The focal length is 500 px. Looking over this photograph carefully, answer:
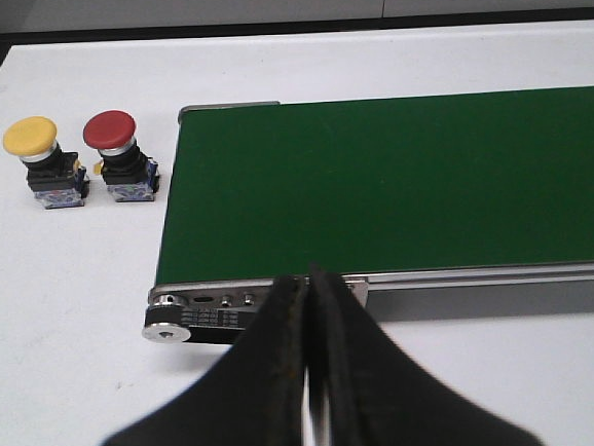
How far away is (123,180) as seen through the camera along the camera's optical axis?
408 mm

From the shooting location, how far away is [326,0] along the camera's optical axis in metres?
0.528

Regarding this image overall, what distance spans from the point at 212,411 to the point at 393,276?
0.817ft

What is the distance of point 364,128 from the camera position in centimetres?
37.2

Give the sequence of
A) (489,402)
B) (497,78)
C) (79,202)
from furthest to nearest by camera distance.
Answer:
1. (497,78)
2. (79,202)
3. (489,402)

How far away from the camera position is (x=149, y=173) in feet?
1.371

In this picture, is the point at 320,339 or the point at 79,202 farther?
the point at 79,202

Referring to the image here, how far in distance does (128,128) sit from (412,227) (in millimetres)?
219

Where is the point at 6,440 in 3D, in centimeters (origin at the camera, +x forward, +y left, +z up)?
(33.1, 18.3, -13.6)

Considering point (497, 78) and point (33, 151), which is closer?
point (33, 151)

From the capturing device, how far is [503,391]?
0.329m

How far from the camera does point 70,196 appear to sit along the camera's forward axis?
0.420 meters

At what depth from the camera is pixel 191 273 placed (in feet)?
1.019

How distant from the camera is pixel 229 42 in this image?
54.9 cm

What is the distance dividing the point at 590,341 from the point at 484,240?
0.362 ft

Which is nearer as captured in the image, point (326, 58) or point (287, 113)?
point (287, 113)

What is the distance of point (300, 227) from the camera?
326 millimetres

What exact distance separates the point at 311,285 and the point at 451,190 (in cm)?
24.2

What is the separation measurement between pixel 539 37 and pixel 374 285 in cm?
38.3

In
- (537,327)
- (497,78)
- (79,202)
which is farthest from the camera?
(497,78)

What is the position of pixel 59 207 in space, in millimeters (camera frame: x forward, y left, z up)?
(430, 200, 14)

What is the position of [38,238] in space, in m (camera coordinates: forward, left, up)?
(0.416, 0.209, -0.012)
